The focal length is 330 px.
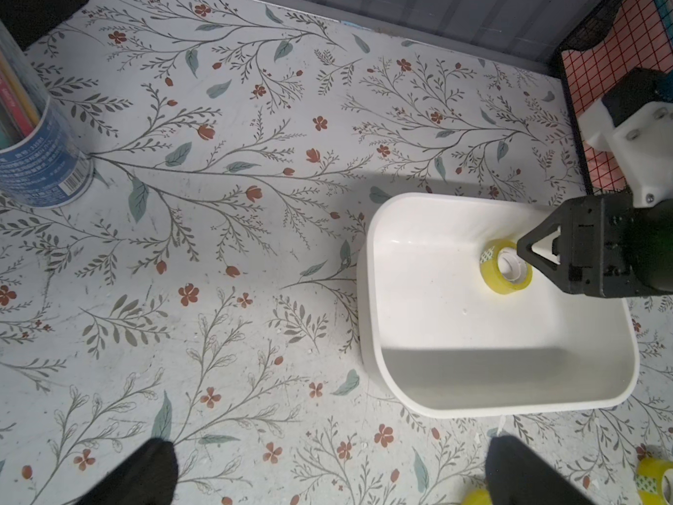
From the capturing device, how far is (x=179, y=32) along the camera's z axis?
35.0 cm

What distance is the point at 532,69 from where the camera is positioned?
51.2 centimetres

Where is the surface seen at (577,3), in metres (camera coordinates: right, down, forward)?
(0.313, -0.302, 0.452)

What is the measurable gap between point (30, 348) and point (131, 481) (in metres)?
0.235

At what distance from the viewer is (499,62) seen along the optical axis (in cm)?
47.5

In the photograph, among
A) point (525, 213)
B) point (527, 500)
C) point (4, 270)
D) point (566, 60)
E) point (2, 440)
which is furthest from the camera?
point (566, 60)

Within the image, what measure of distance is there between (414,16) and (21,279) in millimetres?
518

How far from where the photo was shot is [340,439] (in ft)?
0.870

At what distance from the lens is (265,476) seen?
0.243 metres

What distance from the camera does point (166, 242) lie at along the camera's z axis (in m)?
0.279

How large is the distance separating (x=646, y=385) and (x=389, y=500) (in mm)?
316

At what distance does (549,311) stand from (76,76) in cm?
51.4

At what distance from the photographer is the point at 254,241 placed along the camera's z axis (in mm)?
300

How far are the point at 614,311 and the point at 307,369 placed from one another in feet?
0.931

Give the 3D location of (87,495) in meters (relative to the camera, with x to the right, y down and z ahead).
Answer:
(-0.054, 0.050, 0.068)

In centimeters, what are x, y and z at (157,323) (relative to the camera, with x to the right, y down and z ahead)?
(-14.3, 5.3, 25.7)

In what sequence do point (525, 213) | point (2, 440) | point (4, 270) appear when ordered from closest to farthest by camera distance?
1. point (2, 440)
2. point (4, 270)
3. point (525, 213)

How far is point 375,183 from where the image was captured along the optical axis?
0.354m

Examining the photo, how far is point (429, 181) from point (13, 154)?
35.1 cm

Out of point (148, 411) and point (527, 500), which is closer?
point (527, 500)

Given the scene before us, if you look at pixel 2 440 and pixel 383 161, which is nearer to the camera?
pixel 2 440

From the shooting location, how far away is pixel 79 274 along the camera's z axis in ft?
0.834

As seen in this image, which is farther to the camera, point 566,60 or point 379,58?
point 566,60
